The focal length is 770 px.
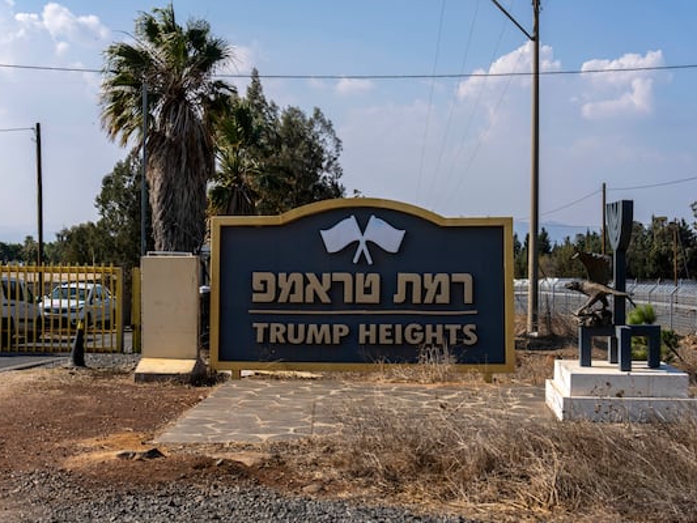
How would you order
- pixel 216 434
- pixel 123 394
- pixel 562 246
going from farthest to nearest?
1. pixel 562 246
2. pixel 123 394
3. pixel 216 434

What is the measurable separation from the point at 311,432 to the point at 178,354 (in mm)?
4744

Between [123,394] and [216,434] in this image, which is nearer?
[216,434]

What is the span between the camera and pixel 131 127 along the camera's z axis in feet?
59.2

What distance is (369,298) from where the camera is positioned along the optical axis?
1194cm

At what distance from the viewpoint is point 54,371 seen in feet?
42.0

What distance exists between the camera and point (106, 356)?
1582cm

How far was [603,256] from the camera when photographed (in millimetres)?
9523

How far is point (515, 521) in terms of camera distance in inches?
210

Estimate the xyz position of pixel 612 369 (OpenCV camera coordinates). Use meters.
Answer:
(3.01, 1.23, 8.72)

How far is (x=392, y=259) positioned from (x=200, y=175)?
766cm

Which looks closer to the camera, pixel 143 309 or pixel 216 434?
pixel 216 434

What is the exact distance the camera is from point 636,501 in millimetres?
5307

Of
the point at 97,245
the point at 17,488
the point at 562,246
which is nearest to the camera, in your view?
the point at 17,488

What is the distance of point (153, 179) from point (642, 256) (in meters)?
60.8

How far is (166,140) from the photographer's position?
58.3 ft

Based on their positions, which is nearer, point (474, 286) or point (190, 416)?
point (190, 416)

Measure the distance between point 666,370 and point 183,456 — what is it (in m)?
5.37

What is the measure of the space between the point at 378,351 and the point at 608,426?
5.63 m

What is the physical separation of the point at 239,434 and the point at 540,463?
11.5 feet

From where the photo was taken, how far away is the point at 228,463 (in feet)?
22.0

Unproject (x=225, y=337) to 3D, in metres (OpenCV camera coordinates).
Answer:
(-1.92, 1.19, 12.03)

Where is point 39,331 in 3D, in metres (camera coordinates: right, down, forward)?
(-7.53, 1.71, 18.86)
